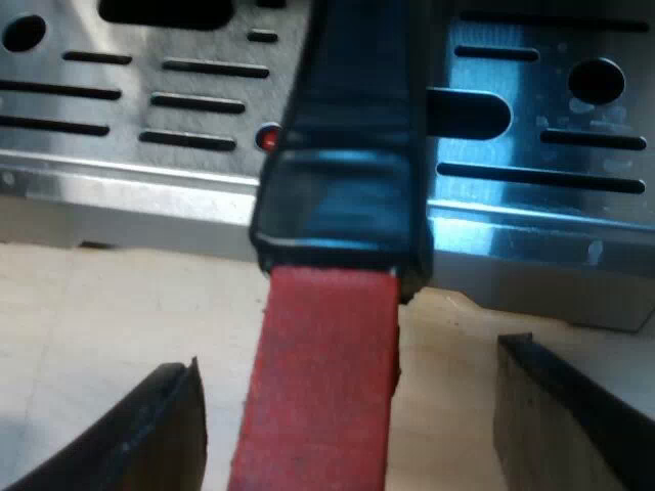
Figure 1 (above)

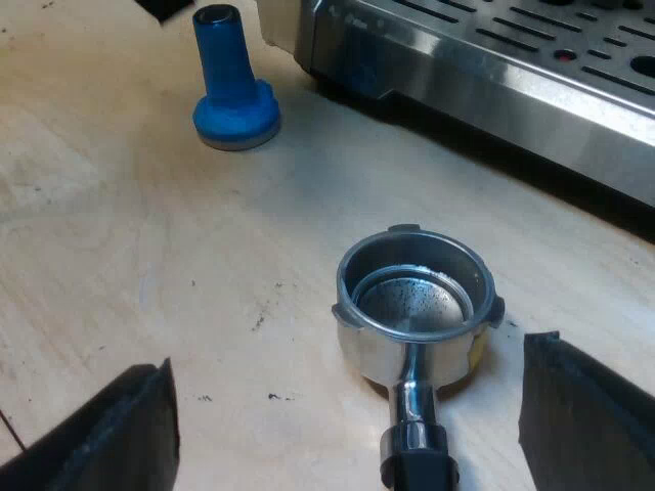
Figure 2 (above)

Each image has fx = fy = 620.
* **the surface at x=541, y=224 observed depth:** 307 mm
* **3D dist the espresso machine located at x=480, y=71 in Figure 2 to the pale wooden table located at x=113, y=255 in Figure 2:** 201 mm
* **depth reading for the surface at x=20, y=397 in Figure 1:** 261 mm
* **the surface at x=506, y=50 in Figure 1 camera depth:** 230 mm
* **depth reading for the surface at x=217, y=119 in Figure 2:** 354 mm
